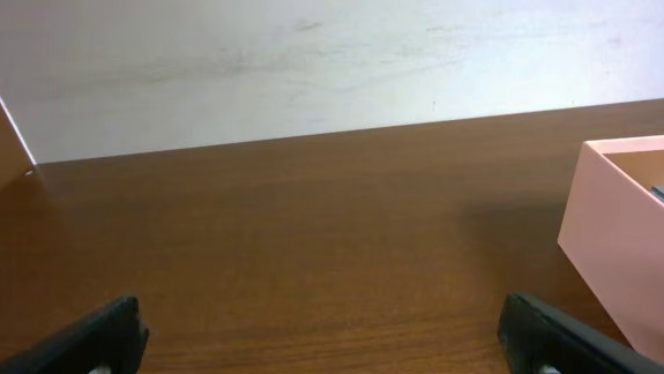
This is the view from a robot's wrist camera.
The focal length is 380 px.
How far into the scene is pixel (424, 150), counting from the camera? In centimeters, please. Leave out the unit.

53.3

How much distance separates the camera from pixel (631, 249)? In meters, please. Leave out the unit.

0.251

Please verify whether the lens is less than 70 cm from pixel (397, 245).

yep

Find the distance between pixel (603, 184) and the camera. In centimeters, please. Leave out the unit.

27.5

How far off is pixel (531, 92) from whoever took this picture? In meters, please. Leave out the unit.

0.592

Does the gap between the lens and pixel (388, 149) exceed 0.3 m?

yep

